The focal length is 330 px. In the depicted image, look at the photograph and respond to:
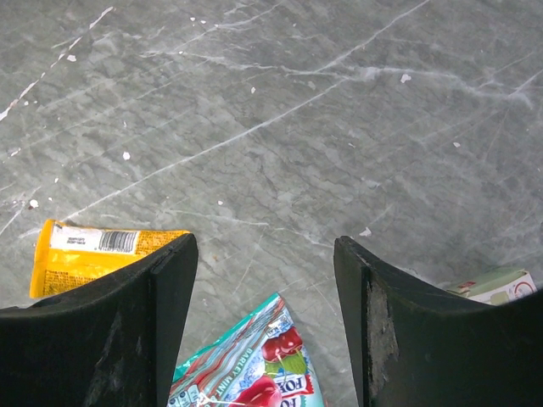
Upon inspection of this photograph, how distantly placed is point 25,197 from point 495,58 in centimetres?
45.3

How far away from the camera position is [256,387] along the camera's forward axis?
9.77 inches

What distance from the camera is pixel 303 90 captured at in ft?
1.01

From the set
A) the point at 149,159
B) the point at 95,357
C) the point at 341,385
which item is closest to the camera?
the point at 95,357

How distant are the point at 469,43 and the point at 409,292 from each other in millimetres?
319

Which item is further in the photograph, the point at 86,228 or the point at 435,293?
the point at 86,228

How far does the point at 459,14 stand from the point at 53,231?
1.370ft

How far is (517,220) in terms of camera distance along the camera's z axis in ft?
0.95

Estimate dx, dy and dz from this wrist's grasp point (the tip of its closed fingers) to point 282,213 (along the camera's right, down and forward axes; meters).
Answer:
(0.007, -0.006, 0.147)

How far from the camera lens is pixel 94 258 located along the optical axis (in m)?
0.27

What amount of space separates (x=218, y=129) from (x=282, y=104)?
63 mm

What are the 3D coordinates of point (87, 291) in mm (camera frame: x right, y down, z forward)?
(-47, 22, 81)

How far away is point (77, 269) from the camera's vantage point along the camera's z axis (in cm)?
27.4

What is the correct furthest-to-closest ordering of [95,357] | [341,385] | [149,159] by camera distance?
[149,159], [341,385], [95,357]

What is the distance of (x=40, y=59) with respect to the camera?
317 mm

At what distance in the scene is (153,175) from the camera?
0.30m

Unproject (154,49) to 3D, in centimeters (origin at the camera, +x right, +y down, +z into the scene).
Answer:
(-11.7, -14.4, 31.5)

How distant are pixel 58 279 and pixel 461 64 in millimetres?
404

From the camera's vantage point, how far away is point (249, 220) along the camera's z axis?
0.30 metres

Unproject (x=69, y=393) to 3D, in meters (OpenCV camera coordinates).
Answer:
(-0.038, 0.035, 0.061)

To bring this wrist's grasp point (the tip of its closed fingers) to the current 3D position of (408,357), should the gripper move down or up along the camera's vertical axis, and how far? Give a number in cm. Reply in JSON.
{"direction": "down", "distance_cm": 1.7}

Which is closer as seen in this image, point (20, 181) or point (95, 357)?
point (95, 357)

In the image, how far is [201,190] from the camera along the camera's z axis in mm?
300

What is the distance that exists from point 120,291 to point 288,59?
28.2cm

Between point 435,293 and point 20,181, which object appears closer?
point 435,293

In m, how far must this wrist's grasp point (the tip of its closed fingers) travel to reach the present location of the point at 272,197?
0.15

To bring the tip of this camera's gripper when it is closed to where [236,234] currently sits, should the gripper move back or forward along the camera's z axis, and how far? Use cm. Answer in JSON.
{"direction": "forward", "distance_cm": 14.6}
